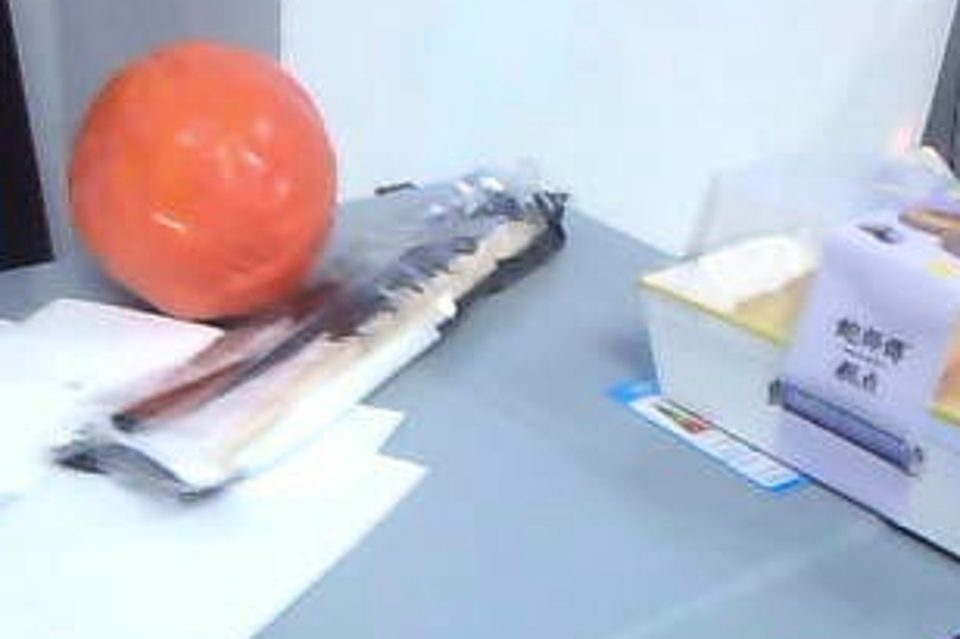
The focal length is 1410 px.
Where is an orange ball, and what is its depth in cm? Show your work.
Location: (204, 182)
Opposite edges: (202, 42), (202, 316)
Size in the image = 316 - 42 = 274 px
Real size ≈ 7.3 cm
Distance = focal length * real size / size in the image = 1410 * 7.3 / 274 = 37.6 cm
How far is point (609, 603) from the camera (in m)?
0.31
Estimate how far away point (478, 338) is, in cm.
41.3
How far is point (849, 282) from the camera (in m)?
0.32
